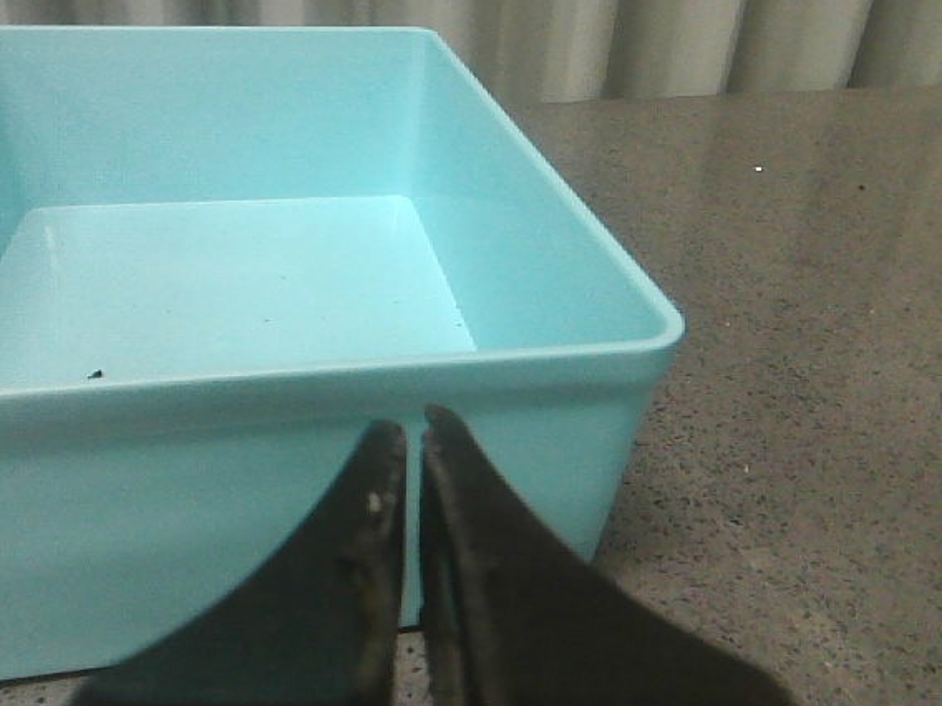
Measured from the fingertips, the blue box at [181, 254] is 33 cm away.
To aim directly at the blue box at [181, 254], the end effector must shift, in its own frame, down.
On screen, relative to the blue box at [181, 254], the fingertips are lower.
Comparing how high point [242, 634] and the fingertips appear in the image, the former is lower.
